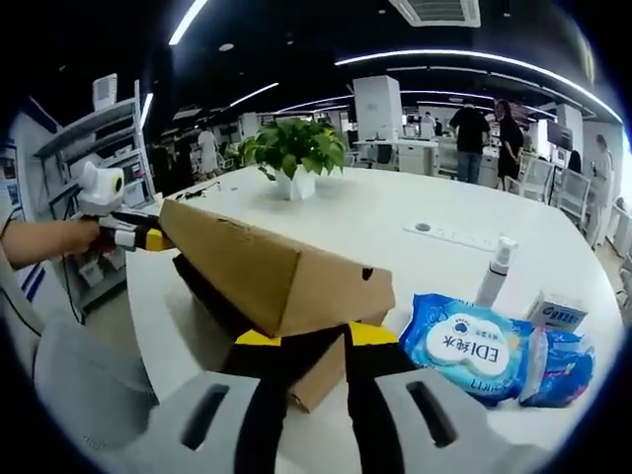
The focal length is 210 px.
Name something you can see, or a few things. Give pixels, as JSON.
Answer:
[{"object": "spray bottle", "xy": [496, 273]}, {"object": "wipes pack", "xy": [495, 351]}, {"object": "small carton", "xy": [563, 314]}]

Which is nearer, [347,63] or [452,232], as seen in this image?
[452,232]

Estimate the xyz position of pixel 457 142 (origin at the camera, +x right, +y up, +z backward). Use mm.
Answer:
(1772, 1139, -1986)

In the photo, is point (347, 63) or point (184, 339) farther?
point (347, 63)

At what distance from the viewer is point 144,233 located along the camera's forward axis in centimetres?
20.9

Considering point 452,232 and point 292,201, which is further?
point 292,201

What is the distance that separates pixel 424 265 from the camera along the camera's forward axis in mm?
344

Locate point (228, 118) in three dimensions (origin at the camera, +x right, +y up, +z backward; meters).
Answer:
(-2.681, 3.527, -5.247)

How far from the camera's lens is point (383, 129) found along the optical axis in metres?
3.43

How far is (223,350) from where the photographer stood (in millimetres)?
229

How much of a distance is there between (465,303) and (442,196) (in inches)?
22.17

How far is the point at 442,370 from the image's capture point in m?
0.14

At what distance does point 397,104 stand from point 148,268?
6.04 meters

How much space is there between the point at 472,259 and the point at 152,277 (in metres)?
0.72

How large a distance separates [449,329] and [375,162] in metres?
4.16

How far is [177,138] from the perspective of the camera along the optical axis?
4536 mm

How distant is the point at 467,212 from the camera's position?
50.5 centimetres

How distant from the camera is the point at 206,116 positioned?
190.66 inches
